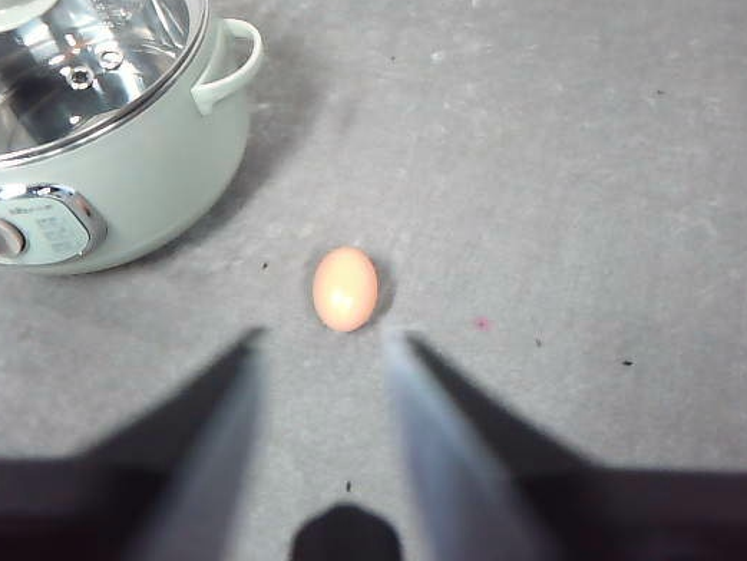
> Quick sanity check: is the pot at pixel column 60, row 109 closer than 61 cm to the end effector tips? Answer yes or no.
Yes
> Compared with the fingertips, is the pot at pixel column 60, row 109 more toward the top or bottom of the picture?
The pot at pixel column 60, row 109 is nearer the top of the picture than the fingertips.
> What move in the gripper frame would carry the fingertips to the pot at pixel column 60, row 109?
Move the gripper 21.4 cm to the left, 3.4 cm down and 38.3 cm forward.
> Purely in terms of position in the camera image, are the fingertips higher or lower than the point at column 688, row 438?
The fingertips are higher in the camera image.
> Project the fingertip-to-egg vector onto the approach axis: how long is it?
Estimated 24.6 cm.
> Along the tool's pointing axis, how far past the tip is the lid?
I'd say 38.4 cm.
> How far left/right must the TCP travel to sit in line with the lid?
Maybe 21.5 cm to the left.
